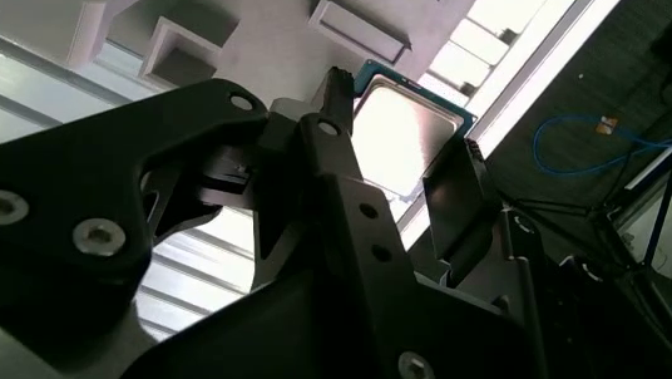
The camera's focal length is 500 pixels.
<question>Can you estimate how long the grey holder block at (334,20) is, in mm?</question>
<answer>55 millimetres</answer>
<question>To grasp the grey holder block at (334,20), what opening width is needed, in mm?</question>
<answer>18 millimetres</answer>
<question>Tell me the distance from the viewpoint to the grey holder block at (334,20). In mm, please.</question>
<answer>273 millimetres</answer>
